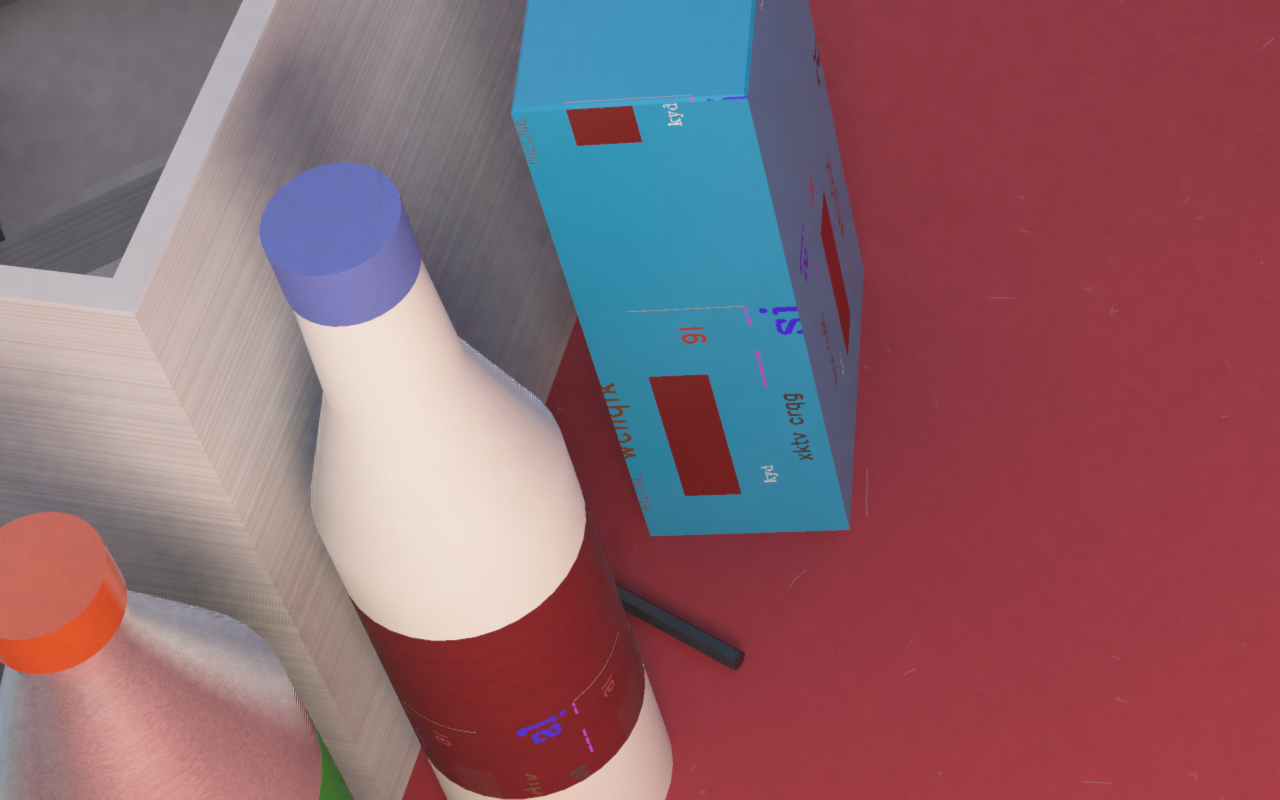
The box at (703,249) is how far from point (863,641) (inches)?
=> 5.2 inches
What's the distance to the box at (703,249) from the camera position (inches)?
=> 29.4 inches
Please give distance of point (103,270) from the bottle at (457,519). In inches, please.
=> 11.7 inches
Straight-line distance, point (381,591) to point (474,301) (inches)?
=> 5.8 inches
